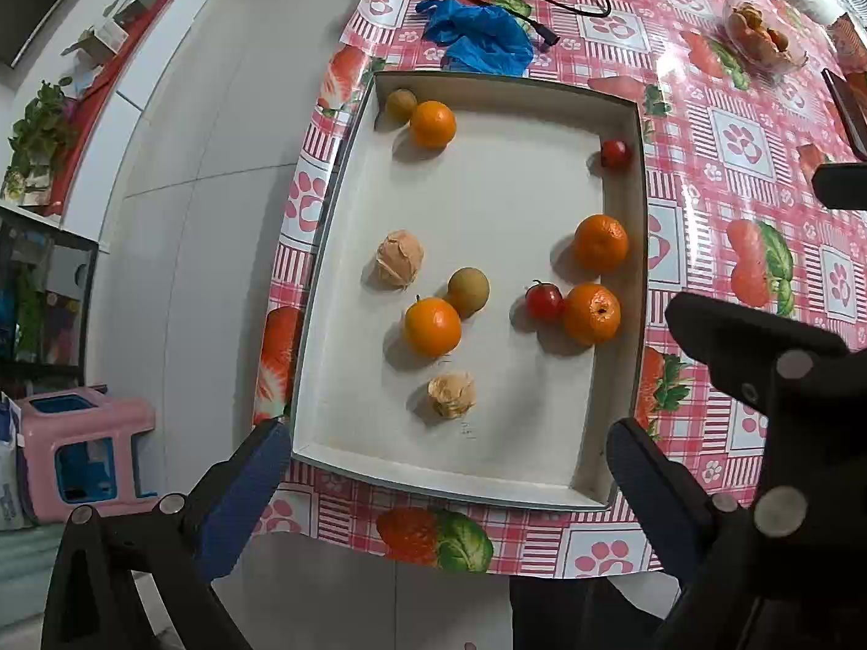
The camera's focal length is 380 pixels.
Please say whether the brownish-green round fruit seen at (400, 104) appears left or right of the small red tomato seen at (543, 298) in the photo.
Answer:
left
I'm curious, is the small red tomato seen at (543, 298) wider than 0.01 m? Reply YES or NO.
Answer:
YES
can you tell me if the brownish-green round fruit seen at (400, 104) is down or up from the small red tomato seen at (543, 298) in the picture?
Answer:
up
